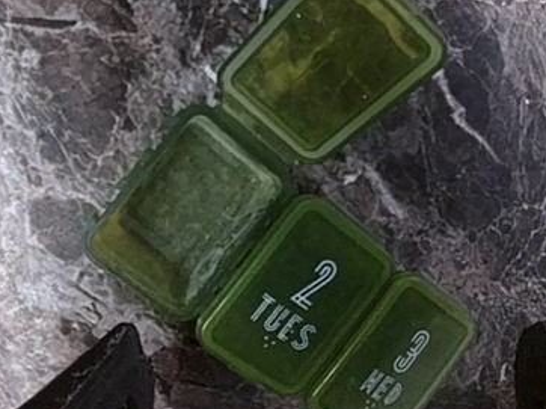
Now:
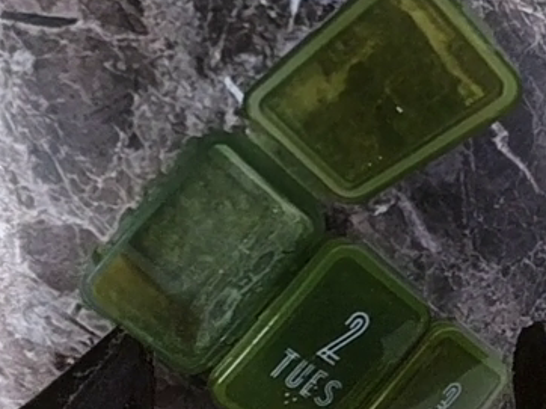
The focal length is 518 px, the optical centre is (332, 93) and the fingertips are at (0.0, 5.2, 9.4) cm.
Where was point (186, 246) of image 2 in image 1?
[176, 215]
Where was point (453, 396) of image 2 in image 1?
[422, 343]
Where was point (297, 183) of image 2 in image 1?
[269, 148]
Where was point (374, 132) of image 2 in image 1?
[331, 100]
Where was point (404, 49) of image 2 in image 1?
[348, 26]
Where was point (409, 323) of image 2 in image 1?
[374, 272]
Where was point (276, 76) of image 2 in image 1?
[243, 53]
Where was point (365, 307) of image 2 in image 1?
[332, 255]
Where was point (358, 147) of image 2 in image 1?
[317, 113]
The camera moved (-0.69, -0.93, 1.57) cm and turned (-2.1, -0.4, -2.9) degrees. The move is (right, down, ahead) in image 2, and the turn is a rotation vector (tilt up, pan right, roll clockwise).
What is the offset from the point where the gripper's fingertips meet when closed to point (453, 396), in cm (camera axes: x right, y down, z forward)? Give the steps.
In image 1: (422, 343)
Lens distortion: too large to triangulate
Depth ≈ 9.4 cm
Right of the camera ≈ 2.5 cm
Down from the camera ≈ 6.4 cm
Offset = (right, down, depth) - fingertips = (2.5, 6.4, 9.4) - (0.0, 5.2, 9.4) = (2.5, 1.2, 0.0) cm
Is that point where the fingertips would close? maybe
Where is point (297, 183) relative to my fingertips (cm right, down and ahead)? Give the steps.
In image 1: (269, 148)
Lens distortion: small
With the camera's turn undone = (269, 148) rotated by (2.1, 0.4, 2.9) degrees = (271, 126)
Shift in y = 126 - 183 = -57 px
Pixels from centre = 126 - 93 = 33 px
Depth = (focal length * move down - pixels from centre * move ahead) / shift = (518 * (-0.93) - 33 * 1.57) / (-57) = (-481.74 - 51.81) / (-57) = -533.55 / (-57) = 9.4 cm
Right of the camera = (x - centre x) * depth / focal length = (297 - 332) * 9.4 / 518 = -0.6 cm
Down from the camera = (y - centre y) * depth / focal length = (183 - 93) * 9.4 / 518 = 1.6 cm
Offset = (right, down, depth) - fingertips = (-0.6, 1.6, 9.4) - (0.0, 5.2, 9.4) = (-0.6, -3.6, 0.0) cm
Is that point where the fingertips would close? no
